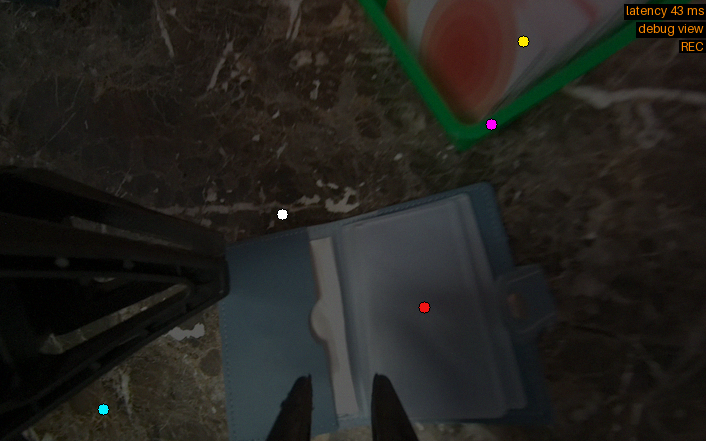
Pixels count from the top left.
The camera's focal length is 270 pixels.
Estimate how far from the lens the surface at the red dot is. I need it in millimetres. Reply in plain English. That's 143 millimetres.
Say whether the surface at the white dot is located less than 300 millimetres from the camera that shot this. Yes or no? yes
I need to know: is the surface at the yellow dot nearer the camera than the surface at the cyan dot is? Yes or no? yes
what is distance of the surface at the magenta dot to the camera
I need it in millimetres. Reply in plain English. About 114 millimetres.
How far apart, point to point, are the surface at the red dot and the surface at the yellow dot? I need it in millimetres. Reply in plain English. Around 113 millimetres.
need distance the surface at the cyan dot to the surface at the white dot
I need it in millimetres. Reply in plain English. About 195 millimetres, straight-line.
